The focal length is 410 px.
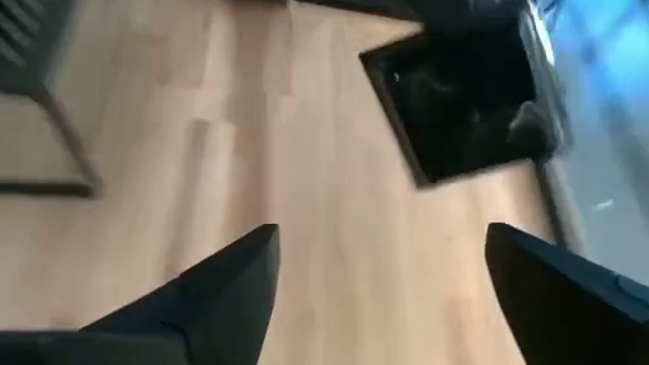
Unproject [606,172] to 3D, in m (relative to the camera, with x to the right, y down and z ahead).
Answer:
(1.249, -0.044, 1.733)

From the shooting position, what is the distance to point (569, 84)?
6.463ft

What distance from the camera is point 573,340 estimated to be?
0.231ft

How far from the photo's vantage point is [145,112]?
44.1cm

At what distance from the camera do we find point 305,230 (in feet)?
1.344

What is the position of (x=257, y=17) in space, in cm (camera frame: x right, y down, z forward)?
(-8.8, -21.7, 53.9)

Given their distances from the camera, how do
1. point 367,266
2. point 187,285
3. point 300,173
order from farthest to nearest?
point 300,173 → point 367,266 → point 187,285

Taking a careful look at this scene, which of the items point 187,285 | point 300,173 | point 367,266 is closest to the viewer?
point 187,285

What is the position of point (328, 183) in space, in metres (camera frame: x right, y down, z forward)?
(0.005, 0.001, 0.440)

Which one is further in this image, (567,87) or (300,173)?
(567,87)

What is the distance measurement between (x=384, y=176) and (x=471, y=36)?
327 millimetres

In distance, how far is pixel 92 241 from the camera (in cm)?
37.1

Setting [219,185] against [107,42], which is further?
[107,42]

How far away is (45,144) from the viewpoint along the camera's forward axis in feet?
1.327

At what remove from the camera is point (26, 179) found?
386mm

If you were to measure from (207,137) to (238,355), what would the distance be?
1.262 feet

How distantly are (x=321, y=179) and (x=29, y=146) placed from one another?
28.0cm

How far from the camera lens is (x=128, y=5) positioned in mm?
508

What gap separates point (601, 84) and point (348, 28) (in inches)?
81.16

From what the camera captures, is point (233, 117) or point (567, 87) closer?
point (233, 117)

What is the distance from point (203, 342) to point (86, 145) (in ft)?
1.350

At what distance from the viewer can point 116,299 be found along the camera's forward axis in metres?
0.352
